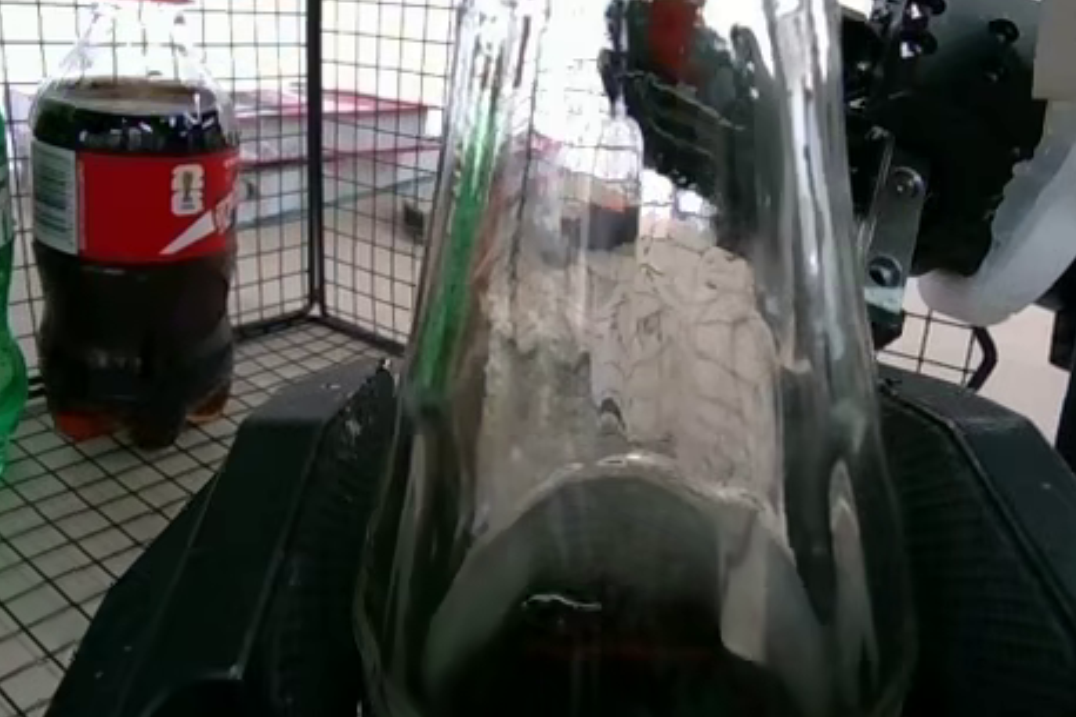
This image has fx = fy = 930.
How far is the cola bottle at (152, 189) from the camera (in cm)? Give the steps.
Real size ≈ 6.2 cm
Edge pixels: (34, 189), (236, 189)
Size in the image = 236 - 34 = 202 px
Depth = focal length × real size / size in the image = 930 × 6.2 / 202 = 28.5 cm
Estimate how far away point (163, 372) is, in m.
0.32
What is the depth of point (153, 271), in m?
0.30
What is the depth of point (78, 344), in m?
0.31
